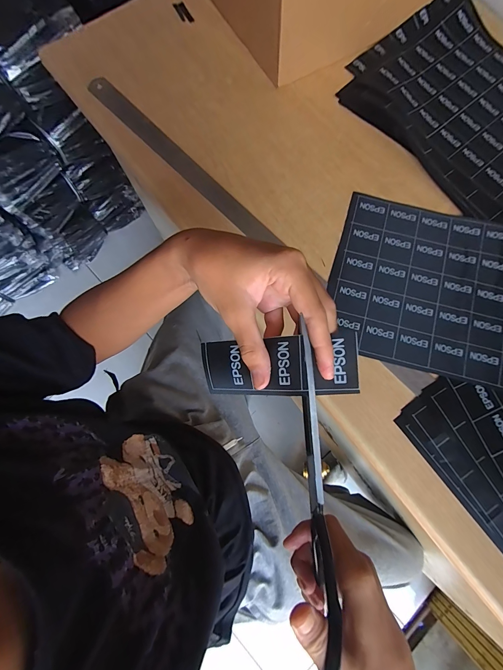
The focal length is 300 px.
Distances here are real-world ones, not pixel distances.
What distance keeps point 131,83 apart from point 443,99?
43.2 cm

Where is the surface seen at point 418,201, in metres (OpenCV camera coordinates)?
(0.216, -0.167, 0.387)

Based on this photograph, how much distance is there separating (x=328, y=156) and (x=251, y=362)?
0.340 m

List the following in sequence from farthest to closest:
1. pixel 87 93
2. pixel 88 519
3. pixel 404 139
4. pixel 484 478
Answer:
pixel 87 93
pixel 404 139
pixel 484 478
pixel 88 519

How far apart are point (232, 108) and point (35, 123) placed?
0.722m

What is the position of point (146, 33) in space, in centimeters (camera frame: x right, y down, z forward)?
(-15.0, -43.7, 49.6)

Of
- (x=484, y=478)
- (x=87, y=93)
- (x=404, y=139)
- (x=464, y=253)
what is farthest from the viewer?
(x=87, y=93)

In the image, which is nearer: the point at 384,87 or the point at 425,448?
the point at 425,448

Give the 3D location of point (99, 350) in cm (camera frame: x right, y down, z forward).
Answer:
(-16.1, 2.0, 33.9)

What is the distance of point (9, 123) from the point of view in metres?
0.817

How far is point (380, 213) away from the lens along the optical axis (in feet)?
1.274

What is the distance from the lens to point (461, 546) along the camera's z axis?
10.84 inches

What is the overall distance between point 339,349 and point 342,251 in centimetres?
20.9

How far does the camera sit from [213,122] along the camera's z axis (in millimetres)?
444

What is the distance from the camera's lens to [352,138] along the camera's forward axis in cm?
41.7

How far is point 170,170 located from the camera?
0.416m

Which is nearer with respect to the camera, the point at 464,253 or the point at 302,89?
the point at 464,253

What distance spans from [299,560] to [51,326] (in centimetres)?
31.1

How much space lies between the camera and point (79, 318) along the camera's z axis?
324 mm

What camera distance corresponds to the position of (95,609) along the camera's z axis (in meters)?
0.175

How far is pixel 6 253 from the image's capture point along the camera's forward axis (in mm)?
1033

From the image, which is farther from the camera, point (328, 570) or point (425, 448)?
point (425, 448)

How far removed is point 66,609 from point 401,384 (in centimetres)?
32.9
